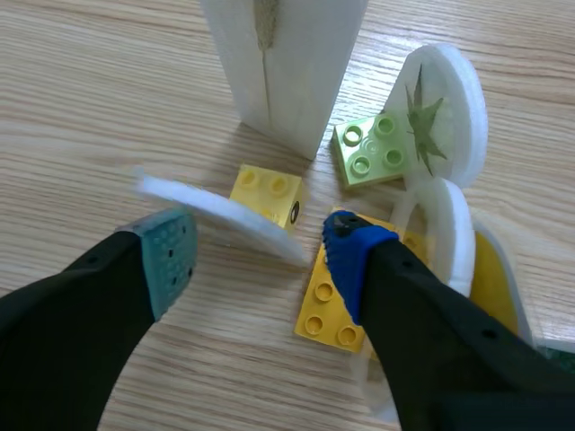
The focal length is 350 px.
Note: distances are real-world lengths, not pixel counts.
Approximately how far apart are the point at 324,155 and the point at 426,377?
138 mm

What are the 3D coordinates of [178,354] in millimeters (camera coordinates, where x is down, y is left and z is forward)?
(77, 62, 190)

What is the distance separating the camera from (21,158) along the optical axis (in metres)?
0.20

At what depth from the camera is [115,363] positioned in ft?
0.33

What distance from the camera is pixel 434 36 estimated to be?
209mm

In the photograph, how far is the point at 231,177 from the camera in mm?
200

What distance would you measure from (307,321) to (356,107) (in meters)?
0.12

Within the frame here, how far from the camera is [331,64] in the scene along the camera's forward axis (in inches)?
4.41

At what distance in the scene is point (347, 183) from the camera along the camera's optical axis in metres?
0.18

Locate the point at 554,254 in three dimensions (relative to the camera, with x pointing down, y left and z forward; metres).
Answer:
(0.023, -0.149, 0.197)

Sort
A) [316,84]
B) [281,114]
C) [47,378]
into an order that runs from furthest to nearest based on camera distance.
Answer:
[281,114] > [316,84] > [47,378]

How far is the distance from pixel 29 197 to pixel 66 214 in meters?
0.02

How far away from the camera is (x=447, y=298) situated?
84mm

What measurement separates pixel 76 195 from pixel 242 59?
0.13 meters

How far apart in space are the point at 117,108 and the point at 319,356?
0.597 ft

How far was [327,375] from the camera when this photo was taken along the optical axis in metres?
0.19

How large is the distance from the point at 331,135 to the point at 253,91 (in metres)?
0.06

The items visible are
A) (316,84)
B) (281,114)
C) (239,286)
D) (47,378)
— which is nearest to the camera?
(47,378)

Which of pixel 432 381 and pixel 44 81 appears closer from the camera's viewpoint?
pixel 432 381

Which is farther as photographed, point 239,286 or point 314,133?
point 239,286

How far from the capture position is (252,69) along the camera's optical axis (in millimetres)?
137

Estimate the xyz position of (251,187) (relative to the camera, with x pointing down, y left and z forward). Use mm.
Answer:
(-13, 20, 170)

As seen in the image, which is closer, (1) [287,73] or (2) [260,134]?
(1) [287,73]
